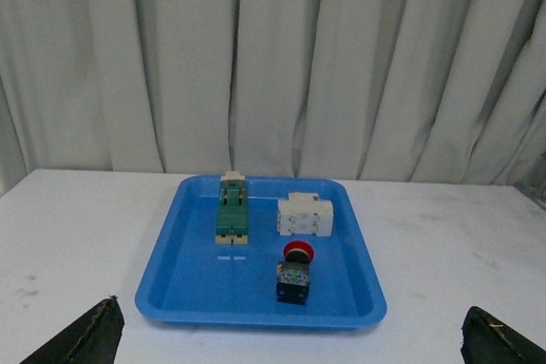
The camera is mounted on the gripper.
You're trying to reach the button located at x=296, y=269. Move left or right?
For the button located at x=296, y=269, it's right.
How far does the button located at x=296, y=269 lie from the point of view of this shot?
The depth is 47.8 centimetres.
